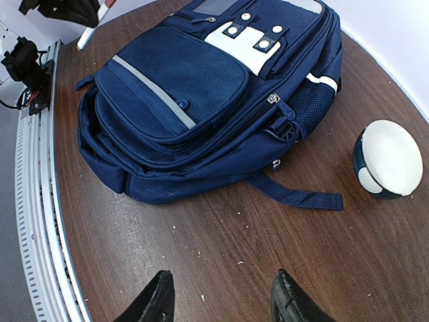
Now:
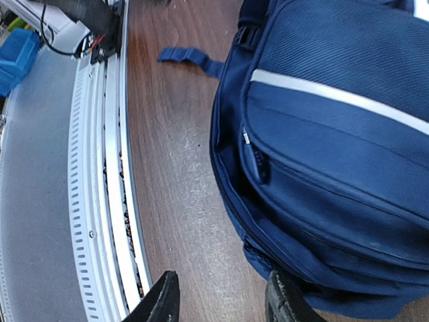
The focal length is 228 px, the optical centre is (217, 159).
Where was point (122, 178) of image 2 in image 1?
[52, 196]
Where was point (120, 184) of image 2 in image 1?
[51, 200]
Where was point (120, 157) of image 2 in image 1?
[51, 182]
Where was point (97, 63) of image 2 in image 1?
[33, 114]
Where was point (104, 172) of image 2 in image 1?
[40, 193]
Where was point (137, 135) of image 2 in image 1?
[60, 166]
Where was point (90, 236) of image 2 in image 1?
[32, 238]
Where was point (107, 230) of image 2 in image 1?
[44, 233]
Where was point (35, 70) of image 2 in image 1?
out of view
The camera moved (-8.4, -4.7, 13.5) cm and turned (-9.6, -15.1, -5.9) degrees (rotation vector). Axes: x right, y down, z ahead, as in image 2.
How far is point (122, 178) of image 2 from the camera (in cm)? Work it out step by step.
Same point in image 1: (52, 196)
Lens distortion: too large to triangulate
Depth by eye ≈ 27.4 cm
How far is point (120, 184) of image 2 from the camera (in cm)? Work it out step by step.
Same point in image 1: (51, 200)
Lens distortion: too large to triangulate
Depth by eye ≈ 27.2 cm
